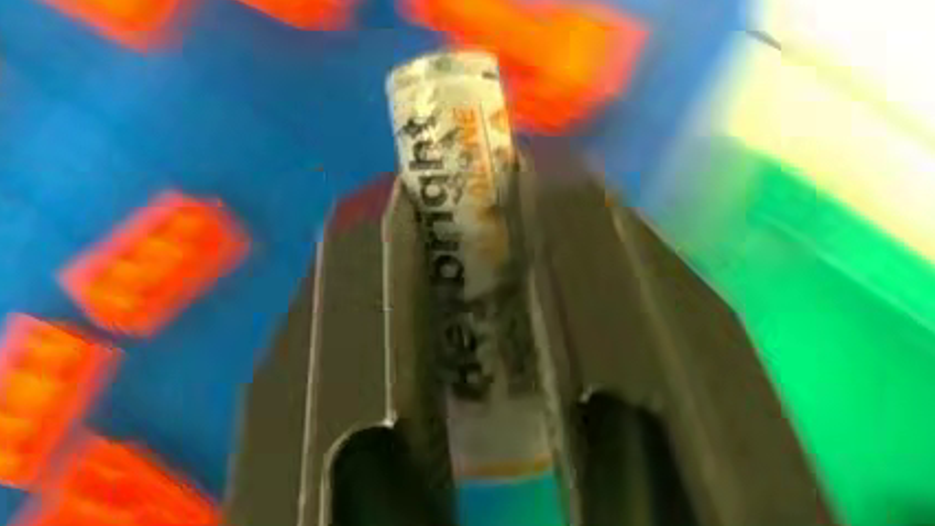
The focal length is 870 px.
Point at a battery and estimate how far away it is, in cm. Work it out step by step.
Position in the image: (449, 119)
Opposite edges: (440, 52), (507, 479)
Apparent size = sqrt((507 - 440)^2 + (479 - 52)^2) = 432 px
Physical size: about 4.7 cm
Distance from the camera = focal length * physical size / apparent size = 870 * 4.7 / 432 = 9.5 cm
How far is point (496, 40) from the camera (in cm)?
20.6
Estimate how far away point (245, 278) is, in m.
0.20
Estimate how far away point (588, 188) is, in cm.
8.6
